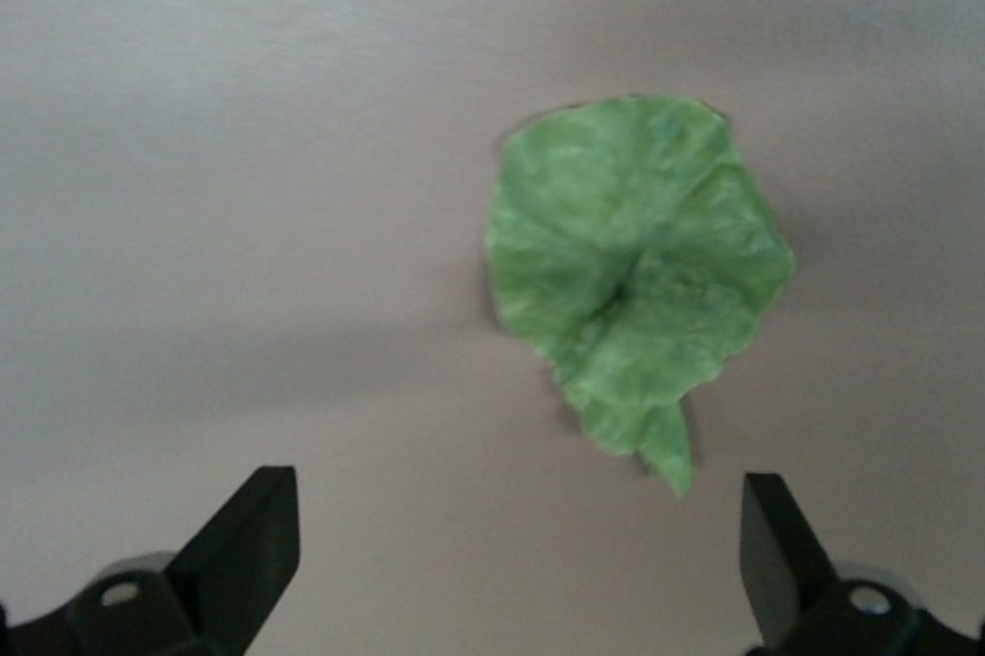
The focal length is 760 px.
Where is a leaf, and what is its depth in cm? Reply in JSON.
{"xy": [638, 255], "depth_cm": 26.9}
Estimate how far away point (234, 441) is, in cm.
29.7
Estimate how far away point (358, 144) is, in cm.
26.6
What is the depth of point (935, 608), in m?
0.324
